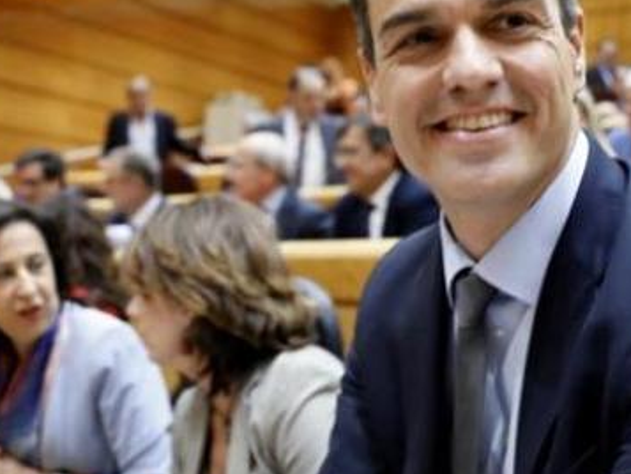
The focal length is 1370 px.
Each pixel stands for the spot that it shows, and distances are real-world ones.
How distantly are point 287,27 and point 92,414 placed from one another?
816cm

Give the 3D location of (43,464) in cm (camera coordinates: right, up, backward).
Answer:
(-39, -32, -192)

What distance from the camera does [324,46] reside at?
33.8ft

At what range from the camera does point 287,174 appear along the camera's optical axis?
420cm

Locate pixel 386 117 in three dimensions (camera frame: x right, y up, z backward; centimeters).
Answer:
(5, 8, -90)

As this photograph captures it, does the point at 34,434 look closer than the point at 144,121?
Yes

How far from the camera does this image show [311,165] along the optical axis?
649 centimetres

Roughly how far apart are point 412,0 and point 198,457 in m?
0.87

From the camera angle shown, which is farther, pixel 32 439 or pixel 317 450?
pixel 32 439

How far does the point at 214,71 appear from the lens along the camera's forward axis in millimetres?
9347

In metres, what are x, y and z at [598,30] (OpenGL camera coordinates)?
(1.97, 1.44, -9.90)

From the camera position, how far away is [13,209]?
2118 millimetres

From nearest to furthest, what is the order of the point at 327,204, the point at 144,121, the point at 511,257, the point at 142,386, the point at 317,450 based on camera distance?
the point at 511,257 < the point at 317,450 < the point at 142,386 < the point at 327,204 < the point at 144,121

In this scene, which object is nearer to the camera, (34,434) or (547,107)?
(547,107)

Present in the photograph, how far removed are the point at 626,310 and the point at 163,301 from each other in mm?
914

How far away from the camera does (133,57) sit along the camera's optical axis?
8.58 meters

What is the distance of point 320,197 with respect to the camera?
4.94 meters

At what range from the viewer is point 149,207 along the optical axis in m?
4.52

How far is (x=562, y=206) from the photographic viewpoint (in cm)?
84

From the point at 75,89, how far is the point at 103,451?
6422 millimetres

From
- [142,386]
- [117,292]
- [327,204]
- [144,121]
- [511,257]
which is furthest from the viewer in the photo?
[144,121]

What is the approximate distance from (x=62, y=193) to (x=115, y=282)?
0.79ft

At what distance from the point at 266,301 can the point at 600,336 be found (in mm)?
848
